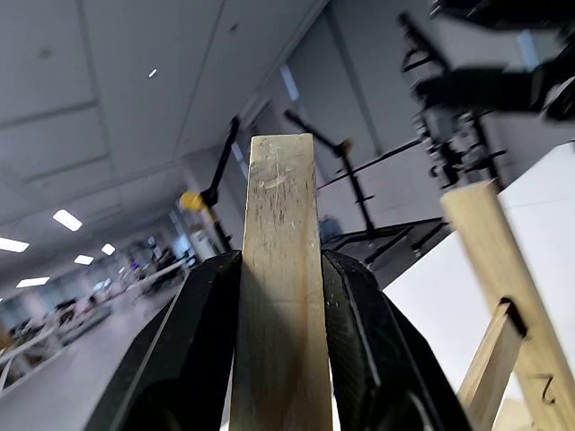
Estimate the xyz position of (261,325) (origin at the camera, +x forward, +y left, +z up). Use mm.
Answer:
(81, 8, -27)

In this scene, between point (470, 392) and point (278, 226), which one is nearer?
point (278, 226)

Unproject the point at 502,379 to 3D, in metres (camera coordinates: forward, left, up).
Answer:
(0.152, -0.120, -0.080)

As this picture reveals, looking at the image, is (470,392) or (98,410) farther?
(470,392)

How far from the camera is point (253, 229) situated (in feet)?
0.326

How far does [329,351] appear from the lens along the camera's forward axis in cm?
7.7

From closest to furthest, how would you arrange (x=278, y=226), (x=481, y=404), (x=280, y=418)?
(x=280, y=418) < (x=278, y=226) < (x=481, y=404)

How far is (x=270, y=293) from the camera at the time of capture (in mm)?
86

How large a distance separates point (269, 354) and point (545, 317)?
0.688 ft

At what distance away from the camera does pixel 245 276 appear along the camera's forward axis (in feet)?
0.292

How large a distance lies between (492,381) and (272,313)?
143 mm

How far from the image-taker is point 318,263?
0.091 meters

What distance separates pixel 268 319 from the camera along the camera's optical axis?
8.2 cm

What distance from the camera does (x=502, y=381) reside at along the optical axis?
5.95 inches

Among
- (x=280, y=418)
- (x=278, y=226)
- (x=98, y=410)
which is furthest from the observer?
(x=278, y=226)

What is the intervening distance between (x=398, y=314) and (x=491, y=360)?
0.139 meters

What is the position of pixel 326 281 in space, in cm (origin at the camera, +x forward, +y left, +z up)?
(8.6, -1.2, -1.5)

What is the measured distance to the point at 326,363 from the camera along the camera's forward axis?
0.076m

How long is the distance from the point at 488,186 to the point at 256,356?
0.218m

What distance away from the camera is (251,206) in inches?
4.13

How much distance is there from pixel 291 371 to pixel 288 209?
0.055m

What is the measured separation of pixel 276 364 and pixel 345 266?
0.034 m
